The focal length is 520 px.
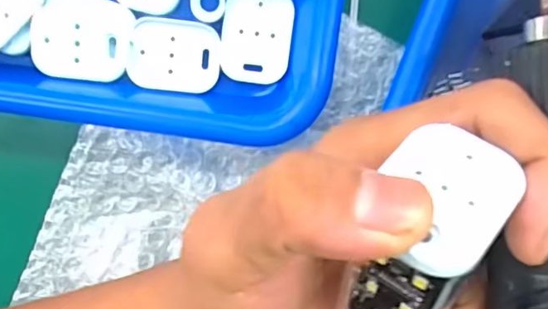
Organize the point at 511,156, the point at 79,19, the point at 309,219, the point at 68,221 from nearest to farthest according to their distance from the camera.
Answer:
the point at 309,219 → the point at 511,156 → the point at 79,19 → the point at 68,221

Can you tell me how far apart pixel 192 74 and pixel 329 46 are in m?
0.06

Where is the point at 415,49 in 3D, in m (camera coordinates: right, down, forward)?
(0.056, -0.042, 0.207)

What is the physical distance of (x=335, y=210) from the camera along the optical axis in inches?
4.10

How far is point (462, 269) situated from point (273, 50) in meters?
0.14

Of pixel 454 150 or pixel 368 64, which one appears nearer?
pixel 454 150

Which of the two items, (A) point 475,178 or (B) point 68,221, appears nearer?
(A) point 475,178

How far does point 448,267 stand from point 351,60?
14.0cm

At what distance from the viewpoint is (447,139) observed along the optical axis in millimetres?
129

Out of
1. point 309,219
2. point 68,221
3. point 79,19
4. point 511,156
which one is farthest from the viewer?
point 68,221

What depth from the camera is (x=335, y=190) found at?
0.10 m

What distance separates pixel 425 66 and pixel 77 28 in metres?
0.14

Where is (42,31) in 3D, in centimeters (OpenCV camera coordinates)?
(-9.7, -5.1, 21.7)

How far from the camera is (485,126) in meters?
0.13

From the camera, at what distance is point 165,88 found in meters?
0.23

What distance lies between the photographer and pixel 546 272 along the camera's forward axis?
14.1 centimetres

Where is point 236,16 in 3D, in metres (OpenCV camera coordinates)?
(-0.016, -0.059, 0.225)

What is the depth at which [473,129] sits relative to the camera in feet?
0.43

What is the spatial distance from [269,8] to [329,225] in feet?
0.47

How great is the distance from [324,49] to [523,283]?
11.3cm

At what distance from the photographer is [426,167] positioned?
0.12 meters

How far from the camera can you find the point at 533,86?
0.470ft

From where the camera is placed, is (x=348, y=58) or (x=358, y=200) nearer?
(x=358, y=200)
